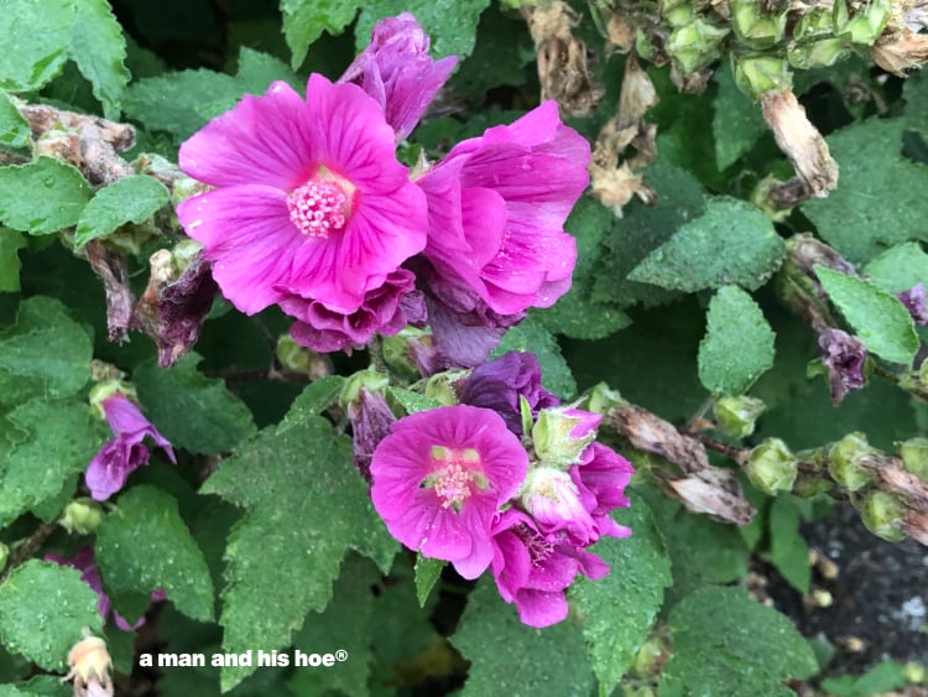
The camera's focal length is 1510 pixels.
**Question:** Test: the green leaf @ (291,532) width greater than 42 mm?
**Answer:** yes

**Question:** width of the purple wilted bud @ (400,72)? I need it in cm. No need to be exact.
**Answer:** About 3 cm.

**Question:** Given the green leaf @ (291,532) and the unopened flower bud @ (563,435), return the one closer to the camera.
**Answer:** The unopened flower bud is closer to the camera.

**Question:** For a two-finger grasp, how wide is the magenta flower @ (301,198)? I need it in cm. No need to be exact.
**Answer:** Approximately 6 cm.

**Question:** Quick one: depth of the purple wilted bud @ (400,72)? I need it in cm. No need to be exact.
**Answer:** The depth is 35 cm.

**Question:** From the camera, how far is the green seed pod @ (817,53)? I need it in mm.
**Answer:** The depth is 404 mm.

